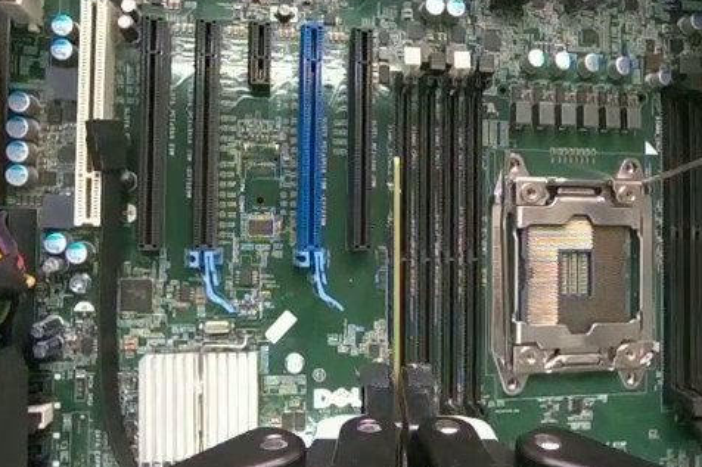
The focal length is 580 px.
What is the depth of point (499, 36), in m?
0.254
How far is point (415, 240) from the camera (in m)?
0.242
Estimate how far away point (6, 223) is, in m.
0.196
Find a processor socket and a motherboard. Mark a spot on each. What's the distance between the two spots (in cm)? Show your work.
Processor socket: pixel (570, 239), depth ≈ 25.3 cm
Motherboard: pixel (395, 146), depth ≈ 24.3 cm
Gap across the image ≈ 8.6 cm
Depth gap = 25.3 - 24.3 = 1.0 cm
Distance = sqrt(gap across the image^2 + depth gap^2) = sqrt(8.6^2 + 1.0^2) = 8.7 cm
